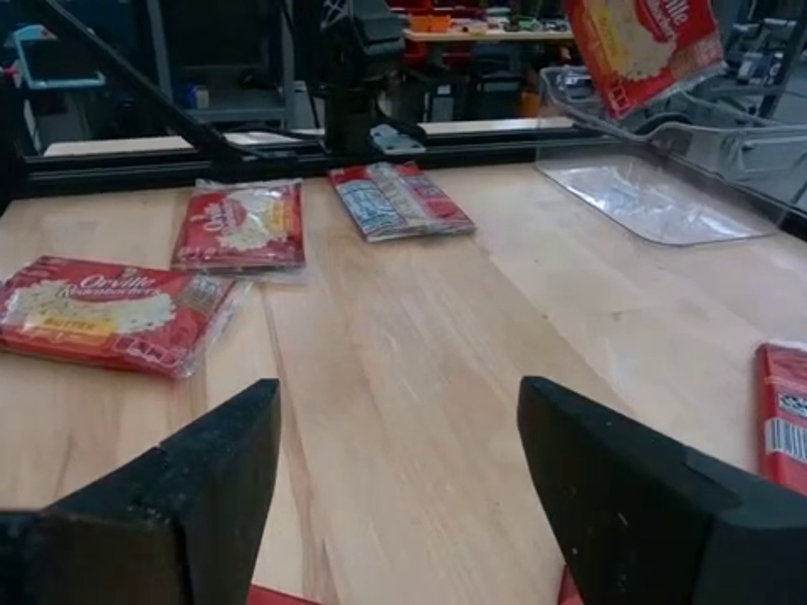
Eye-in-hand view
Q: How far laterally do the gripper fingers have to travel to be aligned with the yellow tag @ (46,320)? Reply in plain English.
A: Measured left/right from the fingertips, the yellow tag @ (46,320) sits 7.9 inches left.
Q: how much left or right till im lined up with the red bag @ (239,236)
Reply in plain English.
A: The left/right displacement of the red bag @ (239,236) relative to the tool tip is 3.9 inches left.
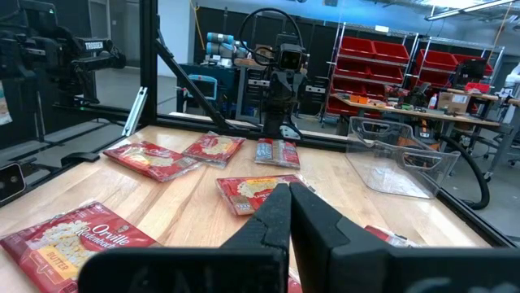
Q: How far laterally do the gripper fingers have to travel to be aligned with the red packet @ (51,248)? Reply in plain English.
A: Measured left/right from the fingertips, the red packet @ (51,248) sits 9.2 inches left.
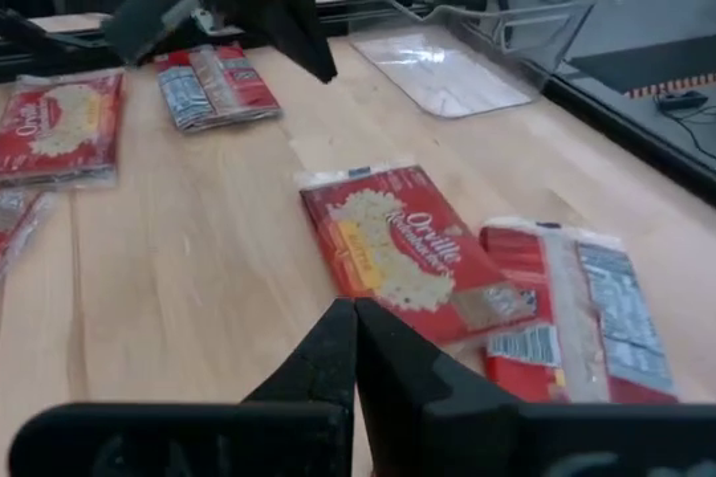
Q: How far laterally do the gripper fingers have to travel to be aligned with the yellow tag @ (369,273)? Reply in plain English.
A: Measured left/right from the fingertips, the yellow tag @ (369,273) sits 1.1 inches right.
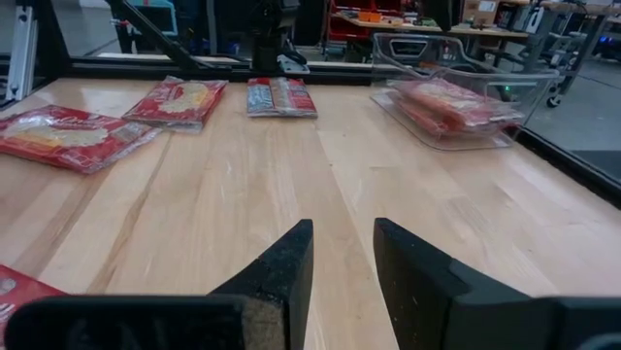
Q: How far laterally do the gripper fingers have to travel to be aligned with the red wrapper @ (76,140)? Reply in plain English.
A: Measured left/right from the fingertips, the red wrapper @ (76,140) sits 10.4 inches left.
